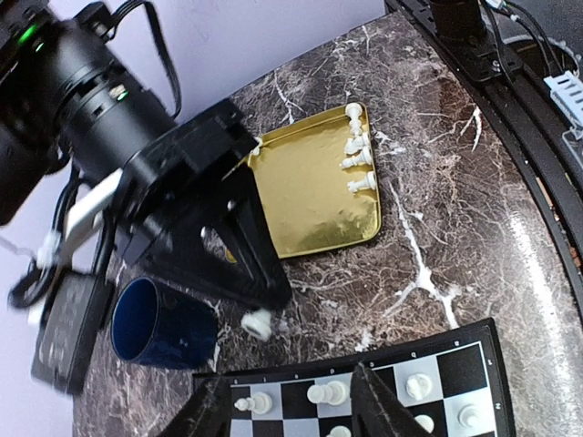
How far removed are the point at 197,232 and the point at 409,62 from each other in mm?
352

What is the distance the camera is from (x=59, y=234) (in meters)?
0.093

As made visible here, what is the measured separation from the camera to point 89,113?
121 millimetres

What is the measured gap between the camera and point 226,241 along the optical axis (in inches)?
7.07

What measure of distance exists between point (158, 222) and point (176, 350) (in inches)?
7.53

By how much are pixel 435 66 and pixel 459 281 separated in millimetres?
260

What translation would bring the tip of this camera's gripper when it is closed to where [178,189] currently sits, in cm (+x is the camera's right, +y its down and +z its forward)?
(-4.7, -6.7, 3.5)

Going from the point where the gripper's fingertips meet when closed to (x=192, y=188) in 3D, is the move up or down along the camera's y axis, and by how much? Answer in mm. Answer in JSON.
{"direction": "up", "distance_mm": 68}

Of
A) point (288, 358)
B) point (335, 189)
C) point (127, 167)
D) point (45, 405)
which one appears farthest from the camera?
point (45, 405)

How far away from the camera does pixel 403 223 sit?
26.1 cm

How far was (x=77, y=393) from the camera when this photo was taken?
0.086 meters

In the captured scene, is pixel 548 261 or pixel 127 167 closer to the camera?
pixel 127 167

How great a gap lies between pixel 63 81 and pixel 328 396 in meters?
0.263

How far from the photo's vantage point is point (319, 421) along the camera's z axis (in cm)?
20.3

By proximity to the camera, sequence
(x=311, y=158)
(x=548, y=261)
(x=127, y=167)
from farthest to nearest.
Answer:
1. (x=311, y=158)
2. (x=548, y=261)
3. (x=127, y=167)

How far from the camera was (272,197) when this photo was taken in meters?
0.358

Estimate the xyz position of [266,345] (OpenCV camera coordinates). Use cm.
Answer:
(-1.6, 11.8, 27.8)

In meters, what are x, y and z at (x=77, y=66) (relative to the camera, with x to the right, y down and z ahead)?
(-0.101, -0.075, 0.118)

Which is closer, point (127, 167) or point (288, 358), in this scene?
point (127, 167)

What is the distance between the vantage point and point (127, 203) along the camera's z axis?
0.119 metres

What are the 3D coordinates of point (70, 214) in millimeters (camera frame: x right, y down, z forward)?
(-81, -2, 100)

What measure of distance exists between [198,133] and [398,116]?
0.865 ft

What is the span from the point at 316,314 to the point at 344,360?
0.187 feet

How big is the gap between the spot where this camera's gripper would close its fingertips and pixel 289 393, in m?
0.160

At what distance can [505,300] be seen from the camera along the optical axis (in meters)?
0.186

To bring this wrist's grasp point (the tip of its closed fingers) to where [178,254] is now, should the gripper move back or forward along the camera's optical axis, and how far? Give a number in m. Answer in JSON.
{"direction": "forward", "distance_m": 0.035}

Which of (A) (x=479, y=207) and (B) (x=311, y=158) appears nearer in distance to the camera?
(A) (x=479, y=207)
